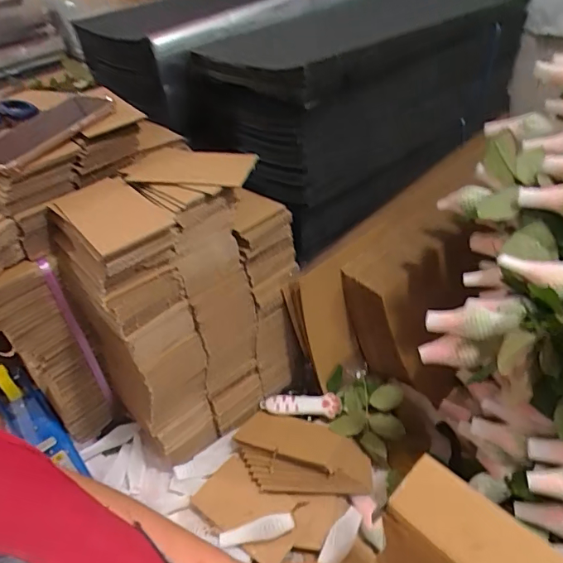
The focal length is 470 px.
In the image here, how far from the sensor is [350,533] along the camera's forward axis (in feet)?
1.751

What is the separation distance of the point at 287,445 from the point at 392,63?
512 millimetres

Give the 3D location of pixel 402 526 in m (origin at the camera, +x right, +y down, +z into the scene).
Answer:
(0.100, 0.203, 0.388)

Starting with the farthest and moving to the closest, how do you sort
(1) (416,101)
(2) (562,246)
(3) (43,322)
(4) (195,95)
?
(1) (416,101) → (4) (195,95) → (3) (43,322) → (2) (562,246)

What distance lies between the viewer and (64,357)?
1.980 feet

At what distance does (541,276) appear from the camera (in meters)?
0.413

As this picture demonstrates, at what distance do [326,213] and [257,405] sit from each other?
0.977 feet

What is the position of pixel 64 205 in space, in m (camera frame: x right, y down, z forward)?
(-0.235, -0.082, 0.508)

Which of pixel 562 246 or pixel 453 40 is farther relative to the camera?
pixel 453 40

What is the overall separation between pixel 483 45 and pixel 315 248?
0.443 meters

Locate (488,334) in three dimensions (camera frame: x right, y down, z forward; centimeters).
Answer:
(19.4, 4.9, 43.8)

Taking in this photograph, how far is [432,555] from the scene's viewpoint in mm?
370

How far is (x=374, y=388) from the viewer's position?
68.3 cm

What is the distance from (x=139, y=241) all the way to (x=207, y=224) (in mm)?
84

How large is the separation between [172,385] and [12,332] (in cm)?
20.0

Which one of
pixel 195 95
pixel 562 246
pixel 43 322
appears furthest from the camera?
pixel 195 95

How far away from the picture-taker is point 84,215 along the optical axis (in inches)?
19.30

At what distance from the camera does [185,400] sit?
0.592 meters

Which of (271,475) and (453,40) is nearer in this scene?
(271,475)

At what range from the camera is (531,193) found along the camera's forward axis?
0.458 meters

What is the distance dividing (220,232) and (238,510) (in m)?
0.342

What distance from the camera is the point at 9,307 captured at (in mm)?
546

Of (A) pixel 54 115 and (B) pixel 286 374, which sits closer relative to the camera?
(A) pixel 54 115
